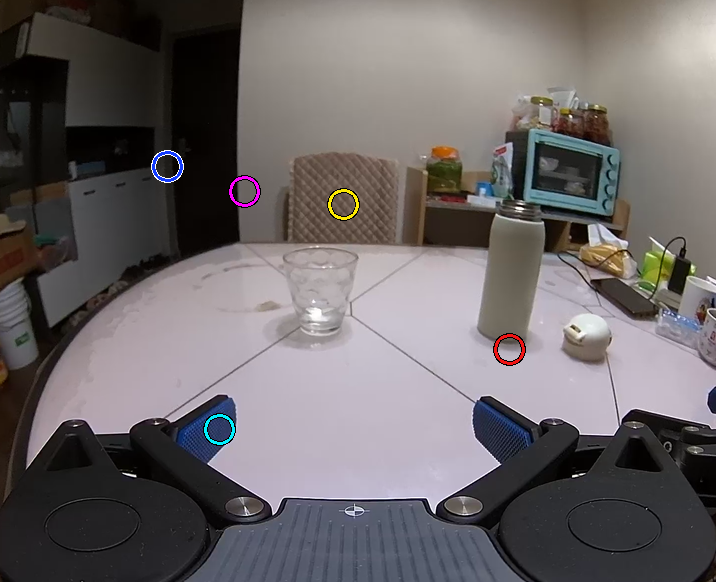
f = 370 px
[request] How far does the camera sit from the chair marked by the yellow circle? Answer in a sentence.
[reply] The camera is separated from the chair marked by the yellow circle by 140.3cm.
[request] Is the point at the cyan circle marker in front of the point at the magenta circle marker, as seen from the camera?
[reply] Yes.
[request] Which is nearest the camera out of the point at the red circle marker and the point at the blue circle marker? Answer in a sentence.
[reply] Of the point at the red circle marker and the point at the blue circle marker, the one in front from the camera's view is the point at the red circle marker.
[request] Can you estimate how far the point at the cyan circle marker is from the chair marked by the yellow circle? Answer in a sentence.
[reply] The point at the cyan circle marker lies at a distance from the chair marked by the yellow circle of about 134.2cm.
